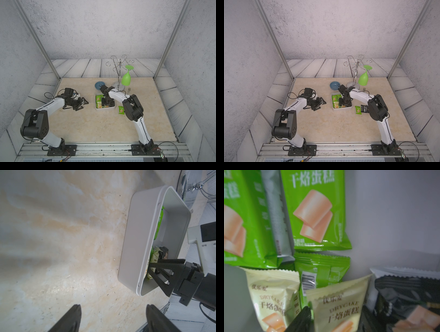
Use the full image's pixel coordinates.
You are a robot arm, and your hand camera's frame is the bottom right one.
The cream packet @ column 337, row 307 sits 2.5 cm from the gripper's fingertips.
